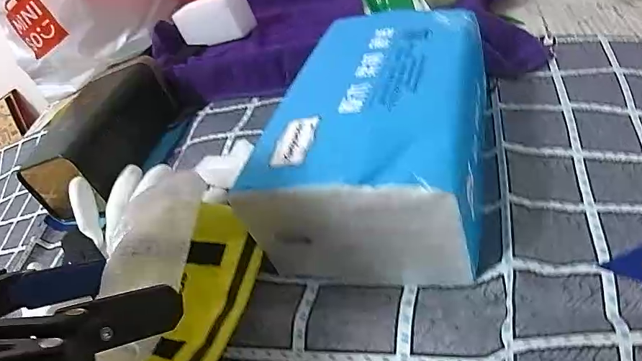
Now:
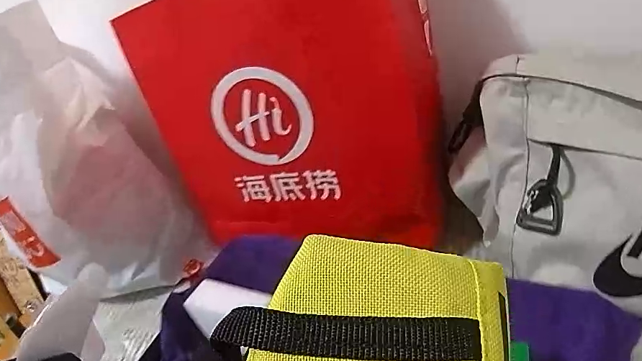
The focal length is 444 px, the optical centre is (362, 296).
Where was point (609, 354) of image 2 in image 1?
out of view
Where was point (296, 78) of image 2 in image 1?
out of view
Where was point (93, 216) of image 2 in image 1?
out of view
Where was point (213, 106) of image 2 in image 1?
out of view
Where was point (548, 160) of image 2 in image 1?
out of view
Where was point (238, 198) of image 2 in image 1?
out of view
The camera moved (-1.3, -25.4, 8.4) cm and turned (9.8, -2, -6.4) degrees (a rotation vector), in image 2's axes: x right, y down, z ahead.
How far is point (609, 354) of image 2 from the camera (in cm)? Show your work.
Same point in image 1: out of view, so can't triangulate
Depth by eye ~ 25.4 cm
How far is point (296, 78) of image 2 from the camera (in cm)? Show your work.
Same point in image 1: out of view, so can't triangulate
Depth by eye ~ 27.9 cm
